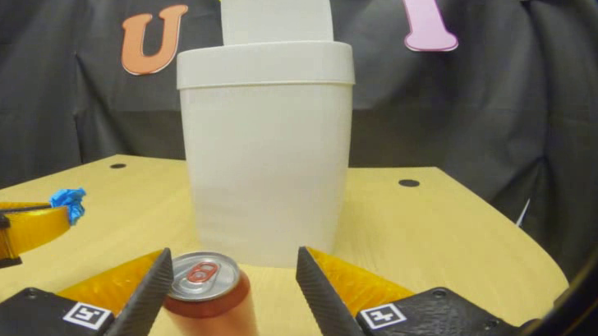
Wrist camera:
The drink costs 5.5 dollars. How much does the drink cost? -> 5.5 dollars
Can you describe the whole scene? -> A light wooden-looking table holds a tall white bin, with a reddish can in front of it near the gripper's fingers. Behind the table is a dark backdrop with colorful letter-like cutouts on it. At the left edge, another yellow-orange gripper-like part appears next to something shiny and blue.
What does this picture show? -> A robot gripper reaches toward a drink can on a table, with a white bin standing behind it.
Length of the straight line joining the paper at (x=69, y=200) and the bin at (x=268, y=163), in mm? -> ~216 mm
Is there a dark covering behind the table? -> Yes, a dark covering hangs behind the table.
